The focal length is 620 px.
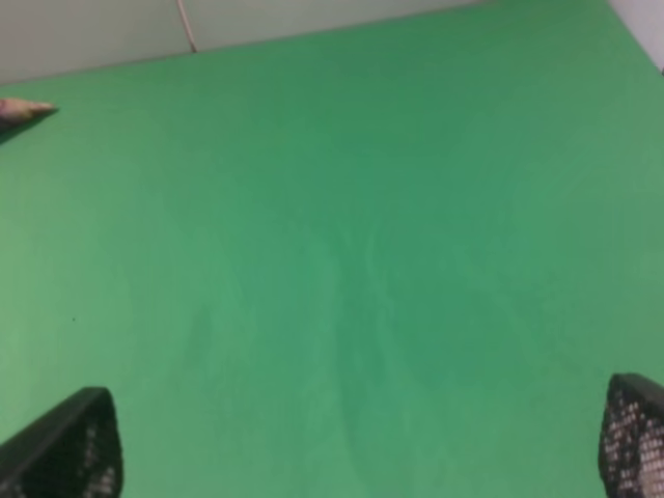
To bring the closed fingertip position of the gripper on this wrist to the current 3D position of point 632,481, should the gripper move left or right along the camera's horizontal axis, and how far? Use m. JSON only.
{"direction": "right", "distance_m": 0.049}

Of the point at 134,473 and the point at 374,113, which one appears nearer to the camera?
the point at 134,473

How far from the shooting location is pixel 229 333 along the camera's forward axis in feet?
1.354

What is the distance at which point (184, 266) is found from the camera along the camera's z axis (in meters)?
0.457

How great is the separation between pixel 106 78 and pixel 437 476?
1.662 feet

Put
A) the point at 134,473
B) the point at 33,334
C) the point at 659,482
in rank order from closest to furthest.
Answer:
the point at 659,482 → the point at 134,473 → the point at 33,334

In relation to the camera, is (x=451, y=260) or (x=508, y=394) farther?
(x=451, y=260)

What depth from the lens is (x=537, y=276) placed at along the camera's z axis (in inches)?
16.33

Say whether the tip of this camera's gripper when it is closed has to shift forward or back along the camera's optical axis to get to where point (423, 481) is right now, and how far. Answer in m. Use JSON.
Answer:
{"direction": "forward", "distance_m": 0.215}

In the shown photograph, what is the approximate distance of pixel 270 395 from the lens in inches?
14.93

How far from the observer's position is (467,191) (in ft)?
1.557

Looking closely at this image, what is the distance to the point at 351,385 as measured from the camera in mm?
377

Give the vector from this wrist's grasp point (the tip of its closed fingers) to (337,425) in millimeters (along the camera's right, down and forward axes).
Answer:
(0, 69, 241)

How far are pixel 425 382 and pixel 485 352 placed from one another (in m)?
0.042

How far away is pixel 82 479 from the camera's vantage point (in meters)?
0.099

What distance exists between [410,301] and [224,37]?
0.369 metres

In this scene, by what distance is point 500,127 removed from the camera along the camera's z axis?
519mm

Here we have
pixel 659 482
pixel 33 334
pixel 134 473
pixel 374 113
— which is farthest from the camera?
pixel 374 113

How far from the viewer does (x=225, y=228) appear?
477 mm

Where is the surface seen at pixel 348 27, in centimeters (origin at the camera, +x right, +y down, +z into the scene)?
(1.9, -23.1, 64.5)

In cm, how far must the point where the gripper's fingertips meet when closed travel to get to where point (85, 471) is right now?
4.8

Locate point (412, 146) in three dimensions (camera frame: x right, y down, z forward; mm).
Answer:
(68, -88, 516)

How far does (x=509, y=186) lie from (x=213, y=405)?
267 mm

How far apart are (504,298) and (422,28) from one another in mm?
341

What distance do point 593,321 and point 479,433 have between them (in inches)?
4.16

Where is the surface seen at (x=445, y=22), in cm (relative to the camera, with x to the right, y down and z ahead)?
(11.7, -23.2, 63.4)

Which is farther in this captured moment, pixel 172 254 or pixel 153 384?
pixel 172 254
